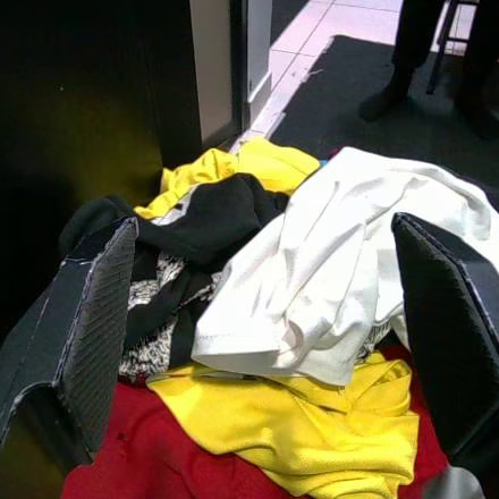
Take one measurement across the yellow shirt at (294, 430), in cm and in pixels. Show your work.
Actual size ≈ 15.1 cm
Endpoints: (190, 437), (418, 423)
Apparent size = sqrt((418 - 190)^2 + (437 - 423)^2) = 228 px
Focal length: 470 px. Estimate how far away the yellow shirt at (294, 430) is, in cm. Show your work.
Distance from the camera = focal length * actual size / apparent size = 470 * 15.1 / 228 = 31.1 cm
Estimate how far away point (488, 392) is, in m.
0.070
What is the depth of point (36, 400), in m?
0.068
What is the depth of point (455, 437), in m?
0.078
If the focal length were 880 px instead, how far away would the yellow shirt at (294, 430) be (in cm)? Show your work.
Distance from the camera = focal length * actual size / apparent size = 880 * 15.1 / 228 = 58.3 cm
